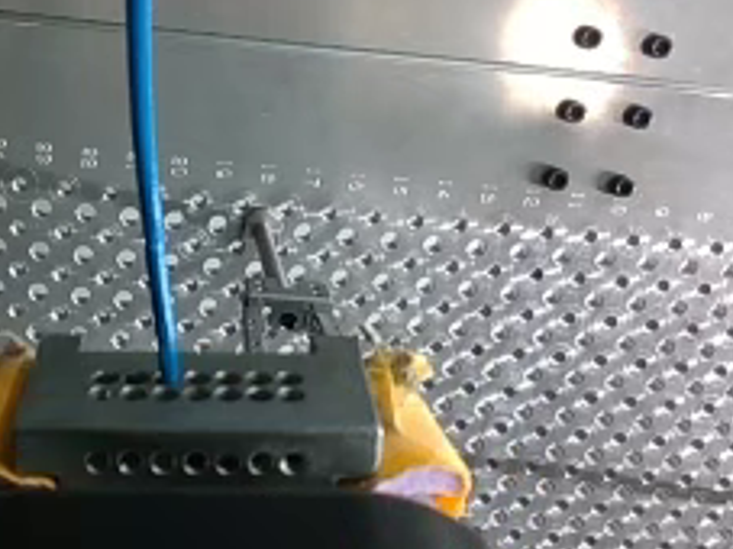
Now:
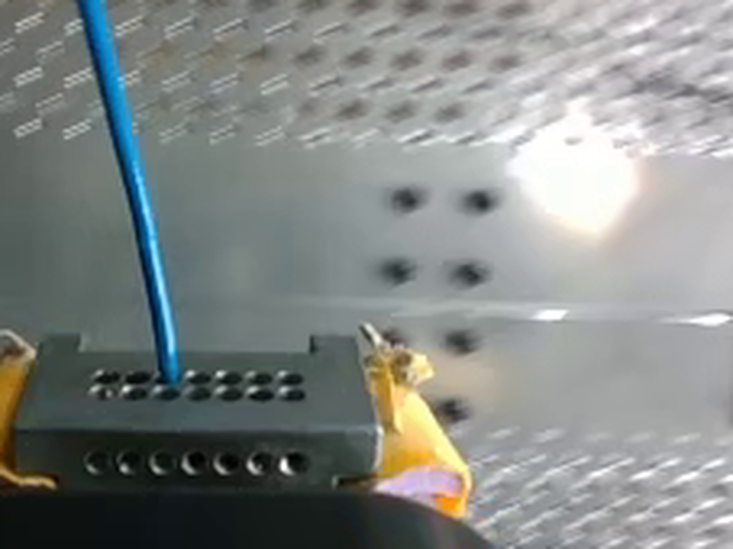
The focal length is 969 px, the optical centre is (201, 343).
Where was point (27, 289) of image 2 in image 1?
[206, 30]
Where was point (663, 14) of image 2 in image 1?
out of view
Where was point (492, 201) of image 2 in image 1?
out of view
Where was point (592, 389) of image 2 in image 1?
out of view
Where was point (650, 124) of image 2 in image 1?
out of view
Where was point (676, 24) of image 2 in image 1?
out of view
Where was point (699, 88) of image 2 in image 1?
out of view
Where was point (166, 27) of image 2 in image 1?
out of view
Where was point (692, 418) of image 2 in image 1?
out of view
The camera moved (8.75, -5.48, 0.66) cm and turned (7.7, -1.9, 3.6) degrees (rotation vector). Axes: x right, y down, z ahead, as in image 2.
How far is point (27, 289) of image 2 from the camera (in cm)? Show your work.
Match in image 1: (206, 30)
Lens distortion: small
Corrected for the turn = (206, 30) rotated by (-7.7, 1.9, -3.6) degrees = (222, 168)
Shift in x = 222 - 27 = 195 px
Pixels from centre = 222 - 201 = 21 px
Depth = (focal length * move right - pixels from centre * move ahead) / shift = (969 * 8.75 - 21 * 0.66) / 195 = (8478.75 - 13.86) / 195 = 8464.89 / 195 = 43.4 cm
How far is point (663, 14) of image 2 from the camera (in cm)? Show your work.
Match in image 1: out of view, so can't triangulate
Depth: about 40.0 cm
